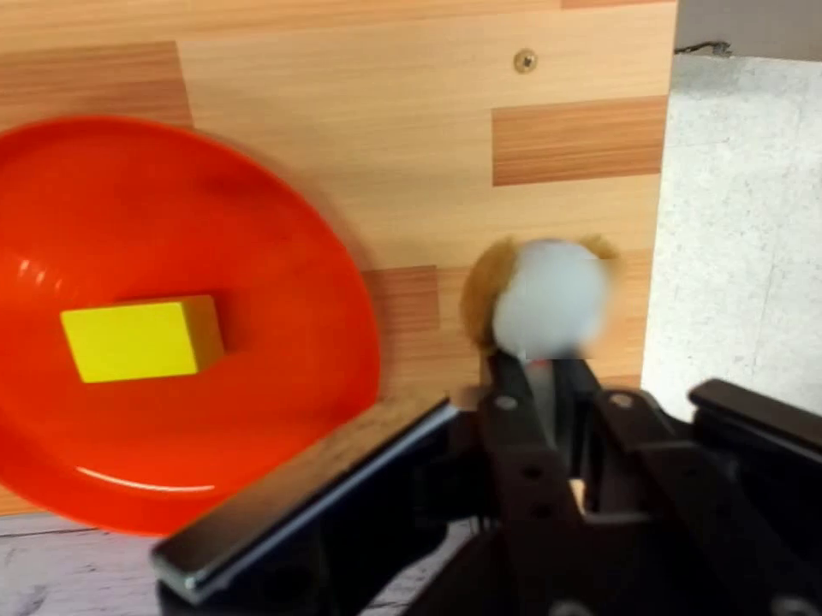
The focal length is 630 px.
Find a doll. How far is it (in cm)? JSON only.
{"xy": [551, 294], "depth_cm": 15.8}
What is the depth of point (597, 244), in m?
0.259
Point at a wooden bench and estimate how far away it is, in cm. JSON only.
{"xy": [394, 180], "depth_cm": 24.5}
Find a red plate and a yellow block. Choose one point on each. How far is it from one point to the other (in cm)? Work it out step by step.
Red plate: pixel (292, 247), depth ≈ 24.9 cm
Yellow block: pixel (130, 341), depth ≈ 22.0 cm
Offset across the image ≈ 6.2 cm
Depth offset = 24.9 - 22.0 = 2.9 cm
Total distance = √(offset across the image² + depth offset²) = √(6.2² + 2.9²) = 6.8 cm
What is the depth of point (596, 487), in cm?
12.9
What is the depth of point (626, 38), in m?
0.226
